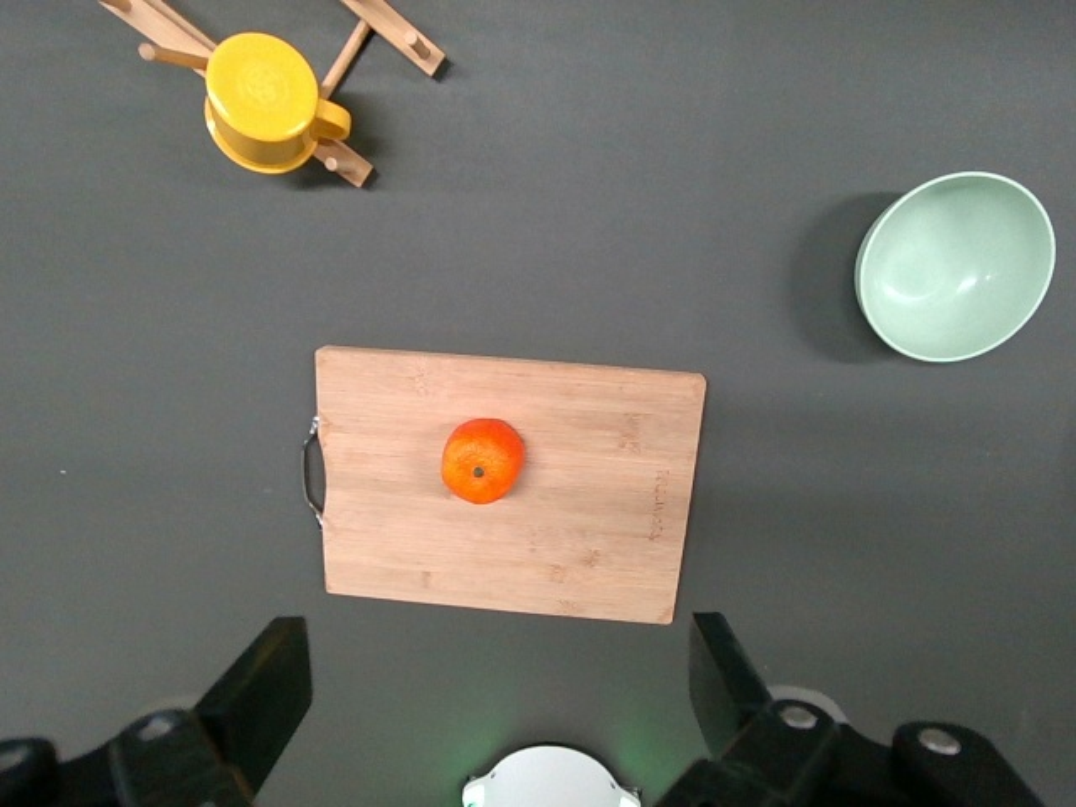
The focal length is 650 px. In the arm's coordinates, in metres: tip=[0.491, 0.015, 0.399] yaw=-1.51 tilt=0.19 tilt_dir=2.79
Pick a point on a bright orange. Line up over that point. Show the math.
Bright orange: at (483, 454)
Going straight down, the gripper lands at: (565, 362)
Error right in the picture ≈ -0.064 m
Error up in the picture ≈ -0.063 m
Picture right, in the arm's axes = (cos(yaw), sin(yaw)) = (cos(-1.51), sin(-1.51)) = (0.061, -0.998)
Picture up, in the arm's axes = (-sin(yaw), cos(yaw)) = (0.998, 0.061)
Move = error right × picture right + error up × picture up = -0.064 × (0.061, -0.998) + (-0.063) × (0.998, 0.061) = (-0.067, 0.060) m
Target = tip + move = (0.491, 0.015) + (-0.067, 0.060) = (0.424, 0.075) m
Length of the move = √((-0.067)² + 0.060²) = 0.090 m
Lined up already (within 0.02 m)? 0.090 ≥ 0.02, so no
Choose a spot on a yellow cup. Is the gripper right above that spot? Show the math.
Yellow cup: at (266, 113)
Going straight down, the gripper lands at: (565, 362)
Error right in the picture ≈ -0.187 m
Error up in the picture ≈ 0.183 m
Picture right, in the arm's axes = (cos(yaw), sin(yaw)) = (cos(-1.51), sin(-1.51)) = (0.061, -0.998)
Picture up, in the arm's axes = (-sin(yaw), cos(yaw)) = (0.998, 0.061)
Move = error right × picture right + error up × picture up = -0.187 × (0.061, -0.998) + 0.183 × (0.998, 0.061) = (0.171, 0.198) m
Target = tip + move = (0.491, 0.015) + (0.171, 0.198) = (0.662, 0.213) m
Length of the move = √(0.171² + 0.198²) = 0.262 m
Lined up (within 0.02 m)? 0.262 ≥ 0.02, so no
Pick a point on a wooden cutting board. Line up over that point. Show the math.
Wooden cutting board: at (584, 538)
Going straight down, the gripper lands at: (565, 362)
Error right in the picture ≈ 0.015 m
Error up in the picture ≈ -0.161 m
Picture right, in the arm's axes = (cos(yaw), sin(yaw)) = (cos(-1.51), sin(-1.51)) = (0.061, -0.998)
Picture up, in the arm's axes = (-sin(yaw), cos(yaw)) = (0.998, 0.061)
Move = error right × picture right + error up × picture up = 0.015 × (0.061, -0.998) + (-0.161) × (0.998, 0.061) = (-0.160, -0.025) m
Target = tip + move = (0.491, 0.015) + (-0.160, -0.025) = (0.331, -0.010) m
Length of the move = √((-0.160)² + (-0.025)²) = 0.162 m
Lined up already (within 0.02 m)? 0.162 ≥ 0.02, so no
